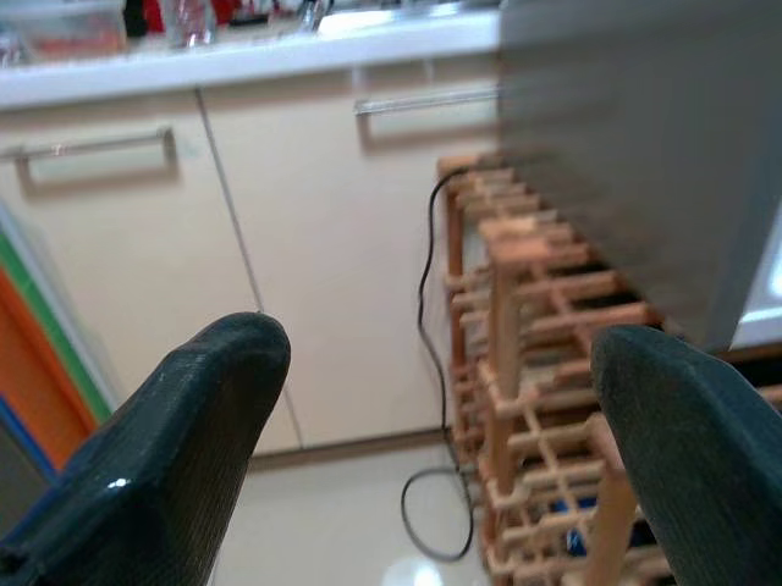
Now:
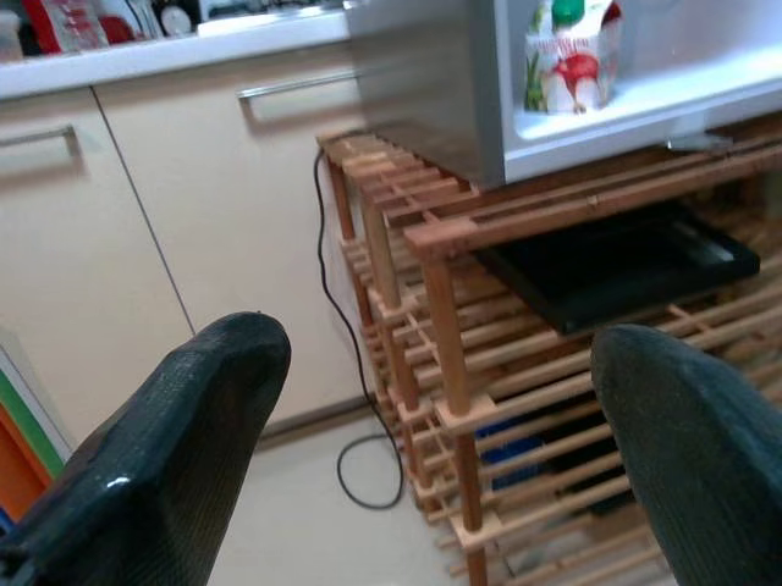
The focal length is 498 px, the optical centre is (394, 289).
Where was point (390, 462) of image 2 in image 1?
[459, 504]
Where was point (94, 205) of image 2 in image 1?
[185, 213]
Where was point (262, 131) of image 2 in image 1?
[375, 147]
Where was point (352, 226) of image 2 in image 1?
[461, 262]
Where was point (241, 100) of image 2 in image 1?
[359, 115]
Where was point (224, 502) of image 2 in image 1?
on the gripper
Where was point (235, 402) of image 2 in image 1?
on the gripper
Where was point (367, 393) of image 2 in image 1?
[444, 427]
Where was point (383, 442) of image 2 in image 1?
[452, 479]
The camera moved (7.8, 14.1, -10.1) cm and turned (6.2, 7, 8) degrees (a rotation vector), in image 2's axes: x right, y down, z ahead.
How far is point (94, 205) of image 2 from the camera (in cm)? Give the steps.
Same point in image 1: (185, 213)
Lens distortion: small
Corrected for the turn = (185, 213) rotated by (-6.2, -7, -8) degrees = (106, 300)
Disparity in y = 300 - 205 = 95 px
Pixels from centre = 300 - 289 = 11 px
Depth = (focal length × move down - pixels from centre × move ahead) / disparity = (498 × 14.1 - 11 × (-10.1)) / 95 = (7021.8 - (-111.1)) / 95 = 7132.9 / 95 = 75.1 cm
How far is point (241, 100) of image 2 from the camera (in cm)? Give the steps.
Same point in image 1: (359, 115)
Lens distortion: small
Corrected for the turn = (359, 115) rotated by (-6.2, -7, -8) degrees = (279, 181)
Disparity in y = 181 - 100 = 81 px
Pixels from centre = 181 - 289 = -108 px
Depth = (focal length × move down - pixels from centre × move ahead) / disparity = (498 × 14.1 - (-108) × (-10.1)) / 81 = (7021.8 - 1090.8) / 81 = 5931 / 81 = 73.2 cm
